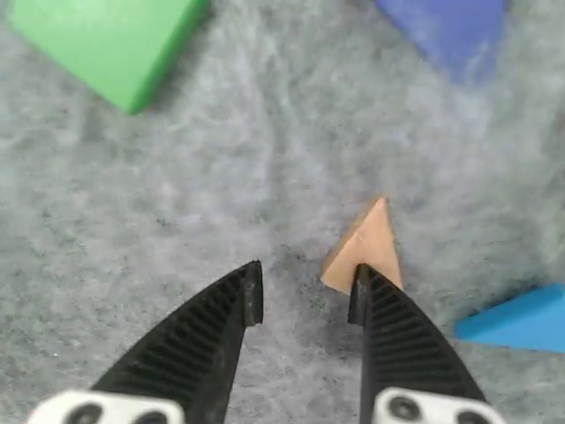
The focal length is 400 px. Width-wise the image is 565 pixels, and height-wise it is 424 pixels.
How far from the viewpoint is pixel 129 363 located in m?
0.09

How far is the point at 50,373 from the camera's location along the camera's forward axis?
16.0 cm

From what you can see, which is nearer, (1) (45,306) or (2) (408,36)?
(2) (408,36)

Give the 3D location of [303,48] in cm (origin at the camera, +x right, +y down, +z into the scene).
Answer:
(0.6, -3.9, 9.8)

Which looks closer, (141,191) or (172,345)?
(172,345)

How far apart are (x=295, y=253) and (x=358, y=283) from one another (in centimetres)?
2.4

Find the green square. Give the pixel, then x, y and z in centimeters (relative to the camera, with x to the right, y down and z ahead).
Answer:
[101, 35], at (-4.2, -4.1, 9.5)

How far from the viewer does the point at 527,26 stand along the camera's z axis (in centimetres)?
9.3

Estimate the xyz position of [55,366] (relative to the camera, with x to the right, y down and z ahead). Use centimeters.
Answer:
(-8.7, 6.2, 15.8)

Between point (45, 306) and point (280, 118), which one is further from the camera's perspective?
point (45, 306)

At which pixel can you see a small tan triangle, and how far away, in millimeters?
(363, 247), 120 millimeters

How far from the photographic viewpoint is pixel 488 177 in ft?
0.37

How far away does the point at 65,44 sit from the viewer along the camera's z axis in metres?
0.10

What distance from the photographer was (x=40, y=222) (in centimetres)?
12.6

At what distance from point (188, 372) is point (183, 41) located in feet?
0.25

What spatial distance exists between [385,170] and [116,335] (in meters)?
0.11

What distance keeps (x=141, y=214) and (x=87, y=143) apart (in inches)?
0.99

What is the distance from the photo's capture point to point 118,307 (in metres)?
0.14

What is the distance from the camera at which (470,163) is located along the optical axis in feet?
0.36
